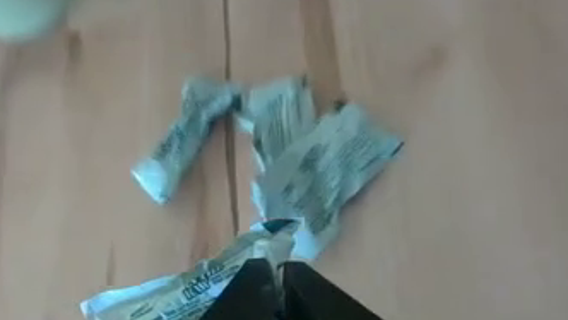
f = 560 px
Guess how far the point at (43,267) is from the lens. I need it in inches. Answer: approx. 8.7 in
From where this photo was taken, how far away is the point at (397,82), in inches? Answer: approx. 8.0 in
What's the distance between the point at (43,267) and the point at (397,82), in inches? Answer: approx. 6.3 in
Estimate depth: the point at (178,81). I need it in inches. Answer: approx. 9.2 in
